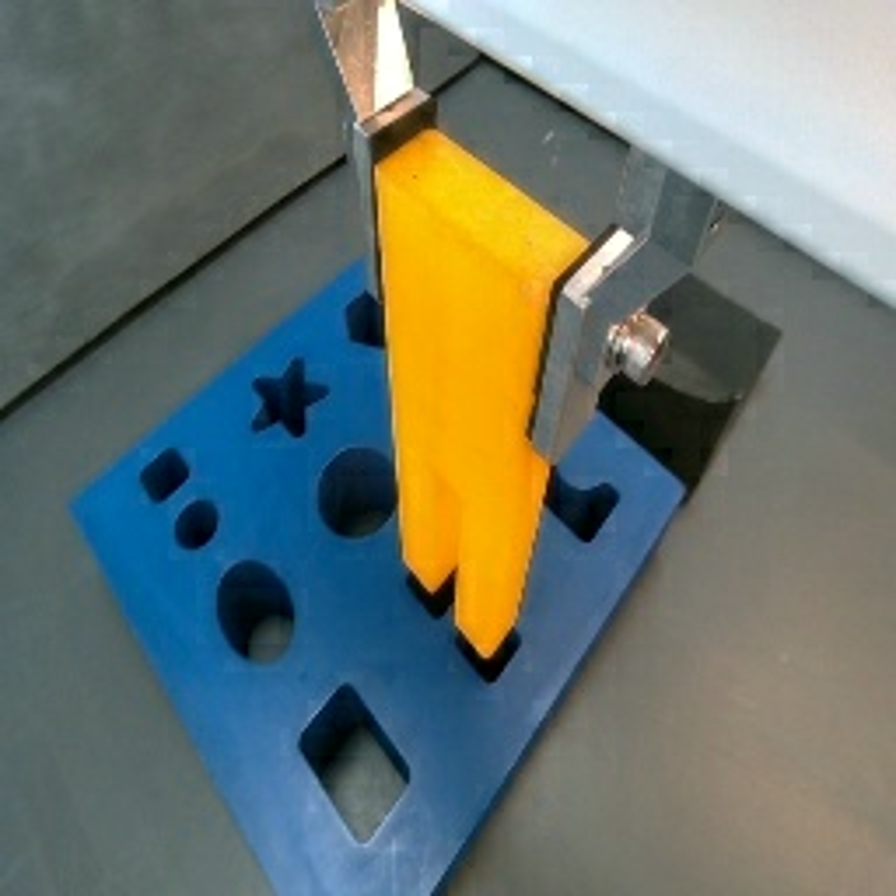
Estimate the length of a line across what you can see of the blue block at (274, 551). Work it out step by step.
Real span ≈ 23.8 cm
Edge pixels: (124, 458), (543, 718)
Span in pixels = √((543 − 124)² + (718 − 458)²) = 493 px
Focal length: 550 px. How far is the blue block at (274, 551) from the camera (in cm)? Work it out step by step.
Distance = focal length × real span ÷ span in pixels = 550 × 23.8 ÷ 493 = 26.6 cm
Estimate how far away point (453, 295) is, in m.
0.127
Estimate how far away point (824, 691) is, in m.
0.279
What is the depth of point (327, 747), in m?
0.258
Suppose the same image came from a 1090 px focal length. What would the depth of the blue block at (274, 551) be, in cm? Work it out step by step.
Distance = focal length × real span ÷ span in pixels = 1090 × 23.8 ÷ 493 = 52.6 cm
